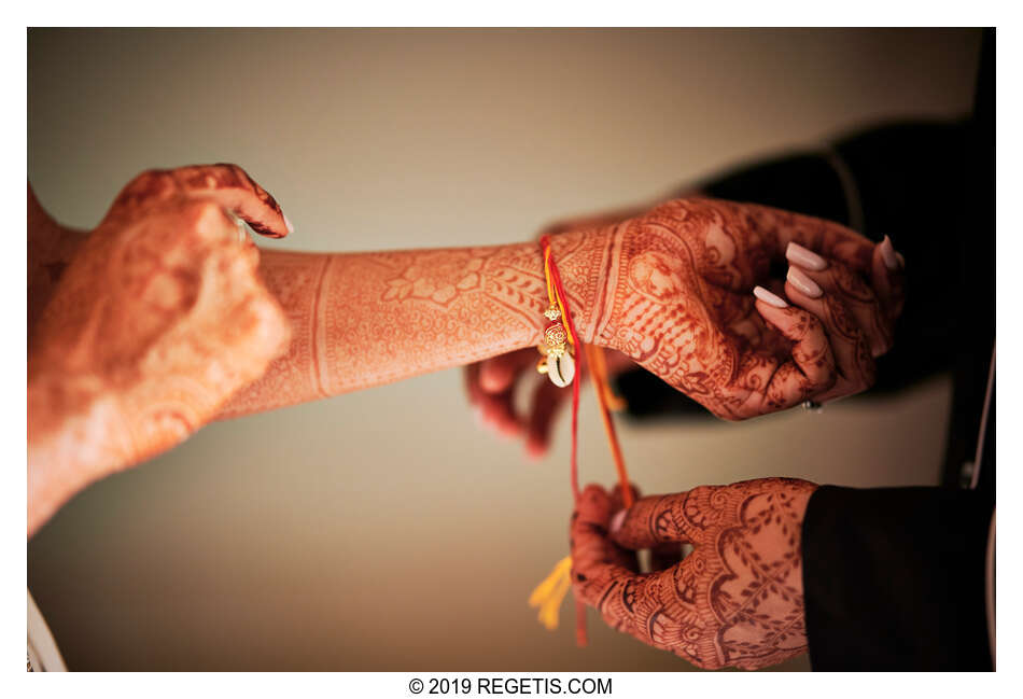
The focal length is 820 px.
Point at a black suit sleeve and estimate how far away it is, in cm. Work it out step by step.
Location: (897, 578)
Edges: (815, 492), (981, 669)
Size in pixels = sqrt((981 - 815)^2 + (669 - 492)^2) = 243 px
True size: about 10.3 cm
Distance from the camera = focal length * true size / size in pixels = 820 * 10.3 / 243 = 34.8 cm
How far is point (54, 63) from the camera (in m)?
0.411
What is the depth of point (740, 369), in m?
0.391
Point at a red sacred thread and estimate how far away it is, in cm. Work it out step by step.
Location: (575, 410)
Edges: (546, 236), (585, 643)
Size in pixels = sqrt((585 - 546)^2 + (643 - 236)^2) = 409 px
True size: about 19.6 cm
Distance from the camera = focal length * true size / size in pixels = 820 * 19.6 / 409 = 39.3 cm
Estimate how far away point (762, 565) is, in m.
0.358
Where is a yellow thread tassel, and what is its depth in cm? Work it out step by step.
Location: (552, 593)
Edges: (542, 623), (566, 556)
Size in pixels = sqrt((566 - 542)^2 + (623 - 556)^2) = 71 px
True size: about 4.2 cm
Distance from the camera = focal length * true size / size in pixels = 820 * 4.2 / 71 = 48.5 cm
